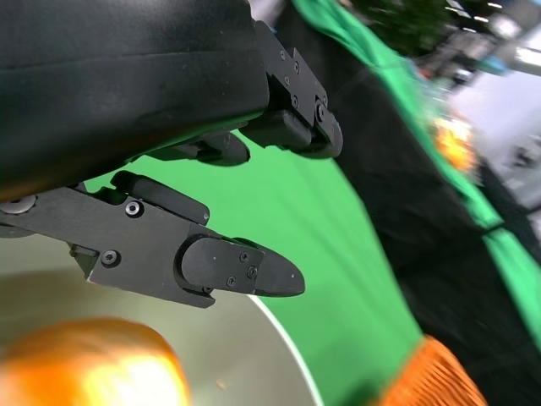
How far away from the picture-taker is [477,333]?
69.2 centimetres

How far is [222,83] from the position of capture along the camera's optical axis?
8.7 cm

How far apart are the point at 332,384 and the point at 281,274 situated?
0.220 meters

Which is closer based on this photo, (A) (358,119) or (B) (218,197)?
(B) (218,197)

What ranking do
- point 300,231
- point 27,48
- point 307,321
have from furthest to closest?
point 300,231 > point 307,321 > point 27,48

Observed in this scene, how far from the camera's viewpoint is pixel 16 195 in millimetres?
67

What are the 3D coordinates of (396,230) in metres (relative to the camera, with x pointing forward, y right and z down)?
(0.790, 0.288, 0.064)

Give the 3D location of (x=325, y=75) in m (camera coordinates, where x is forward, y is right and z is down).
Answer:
(0.813, 0.121, -0.316)

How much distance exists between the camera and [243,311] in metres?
0.210

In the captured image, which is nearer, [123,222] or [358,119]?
[123,222]

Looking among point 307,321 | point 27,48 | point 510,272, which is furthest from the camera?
point 510,272

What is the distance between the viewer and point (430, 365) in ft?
1.054

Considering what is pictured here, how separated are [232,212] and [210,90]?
0.258 meters

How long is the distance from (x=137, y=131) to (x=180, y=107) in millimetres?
12

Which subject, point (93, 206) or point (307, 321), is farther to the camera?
point (307, 321)

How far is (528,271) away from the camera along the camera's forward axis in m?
0.744

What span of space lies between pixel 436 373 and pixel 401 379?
5.6 centimetres

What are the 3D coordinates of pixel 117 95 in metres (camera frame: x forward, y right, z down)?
(0.066, -0.032, -0.022)

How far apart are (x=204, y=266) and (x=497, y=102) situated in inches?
62.67

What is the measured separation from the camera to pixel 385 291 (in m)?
0.454

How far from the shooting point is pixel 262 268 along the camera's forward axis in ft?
0.421

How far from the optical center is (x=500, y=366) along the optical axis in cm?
66.6

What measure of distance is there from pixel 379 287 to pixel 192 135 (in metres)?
0.419
